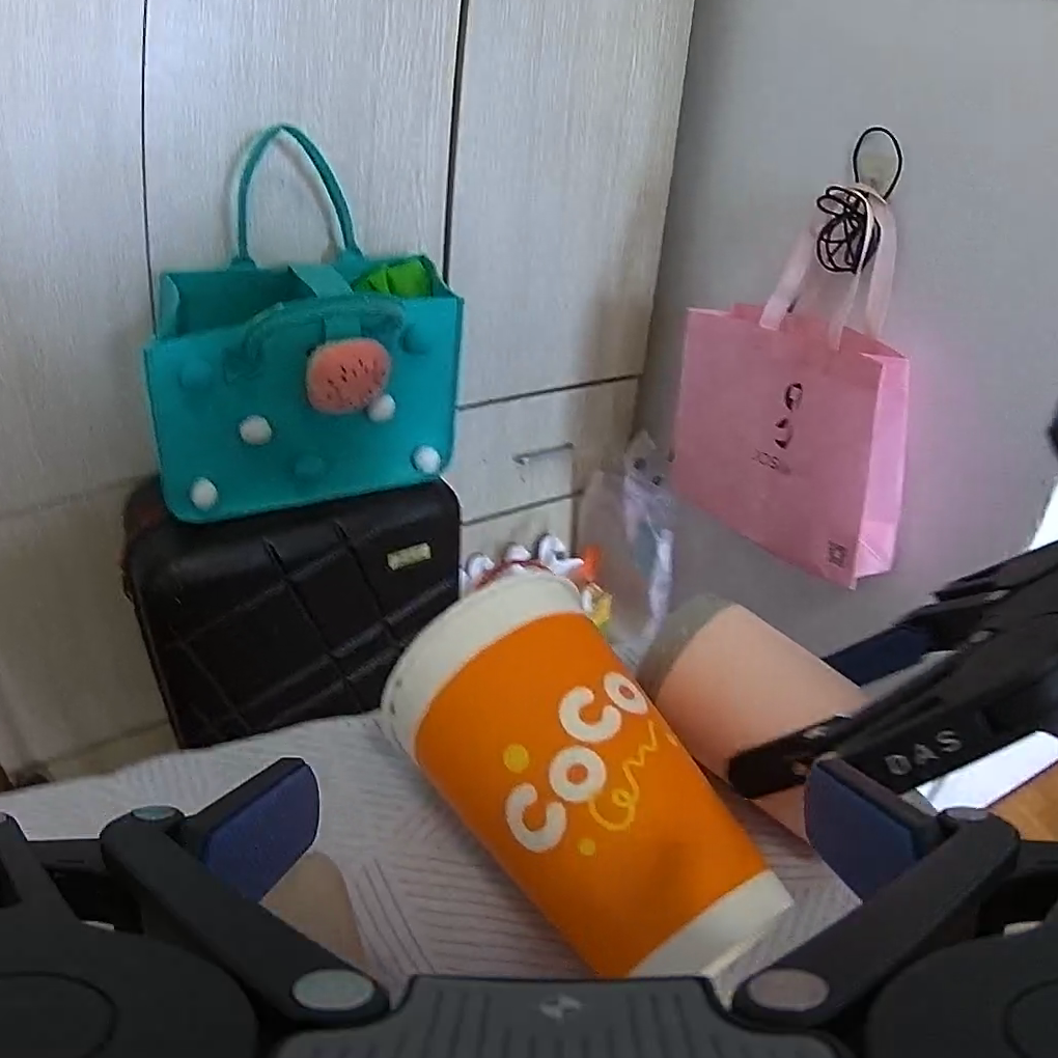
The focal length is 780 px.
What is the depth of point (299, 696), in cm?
78.7
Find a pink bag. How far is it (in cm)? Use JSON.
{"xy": [790, 434], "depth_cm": 83.4}
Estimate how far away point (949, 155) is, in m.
0.629
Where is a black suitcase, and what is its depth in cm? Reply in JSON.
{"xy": [272, 621], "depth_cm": 72.5}
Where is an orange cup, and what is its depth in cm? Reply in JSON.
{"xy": [513, 705], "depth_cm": 23.1}
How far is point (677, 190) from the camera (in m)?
0.998
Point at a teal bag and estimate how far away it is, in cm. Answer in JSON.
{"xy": [306, 383], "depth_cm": 63.2}
